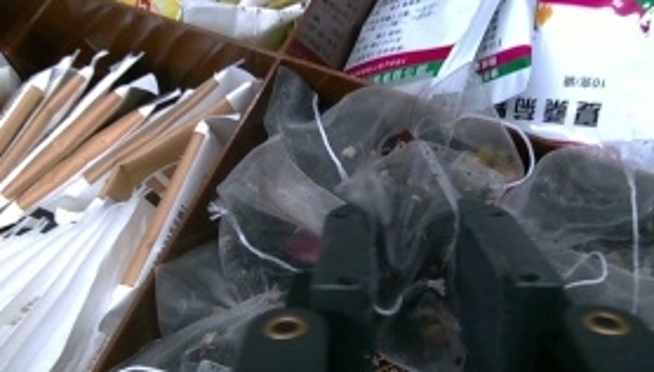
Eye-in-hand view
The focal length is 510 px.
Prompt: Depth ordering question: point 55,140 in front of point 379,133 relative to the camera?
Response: no

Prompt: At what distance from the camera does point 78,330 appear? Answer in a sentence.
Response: In this image, the depth of point 78,330 is roughly 0.127 meters.

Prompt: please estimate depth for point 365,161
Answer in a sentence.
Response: The scene depth at point 365,161 is 0.128 meters.

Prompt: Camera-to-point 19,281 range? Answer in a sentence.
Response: Measured from the camera, point 19,281 is 0.134 meters away.

